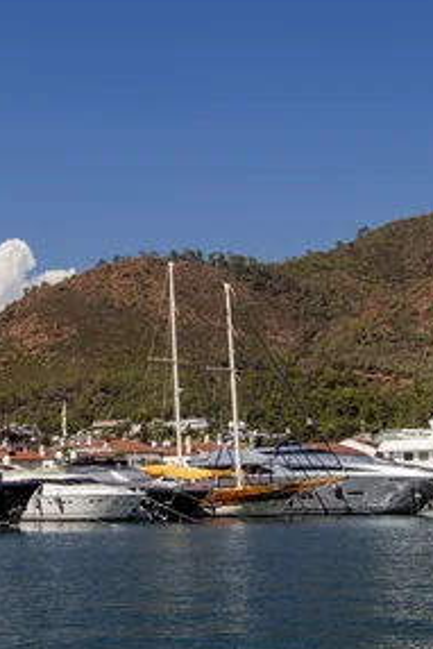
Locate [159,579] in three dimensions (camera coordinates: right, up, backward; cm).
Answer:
(-200, -904, -4590)

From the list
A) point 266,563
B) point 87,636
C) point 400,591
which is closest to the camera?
point 87,636

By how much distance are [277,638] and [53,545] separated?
37281 mm

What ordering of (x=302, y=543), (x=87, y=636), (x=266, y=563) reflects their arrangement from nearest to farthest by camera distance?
(x=87, y=636), (x=266, y=563), (x=302, y=543)

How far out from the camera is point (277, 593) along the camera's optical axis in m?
40.0

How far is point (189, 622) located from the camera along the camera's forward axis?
33478 millimetres

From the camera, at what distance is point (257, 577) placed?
45.6m

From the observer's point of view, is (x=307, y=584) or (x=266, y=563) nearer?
(x=307, y=584)

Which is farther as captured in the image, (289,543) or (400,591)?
(289,543)

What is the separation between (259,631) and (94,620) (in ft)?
17.0

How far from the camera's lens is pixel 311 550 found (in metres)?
57.7

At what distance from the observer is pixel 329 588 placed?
40732 millimetres

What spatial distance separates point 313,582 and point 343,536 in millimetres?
23802

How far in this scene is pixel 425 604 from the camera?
119ft

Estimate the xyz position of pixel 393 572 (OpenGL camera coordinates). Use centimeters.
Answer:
(618, -871, -4579)

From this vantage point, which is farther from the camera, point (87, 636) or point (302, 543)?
point (302, 543)

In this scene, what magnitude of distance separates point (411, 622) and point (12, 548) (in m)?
35.6

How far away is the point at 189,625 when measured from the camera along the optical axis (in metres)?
33.0

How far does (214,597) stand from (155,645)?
32.9 ft

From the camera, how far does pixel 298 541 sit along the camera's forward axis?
211 feet

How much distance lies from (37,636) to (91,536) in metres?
42.3

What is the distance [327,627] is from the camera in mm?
31734

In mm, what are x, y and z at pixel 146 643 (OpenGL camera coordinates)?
(-1621, -7368, -29908)
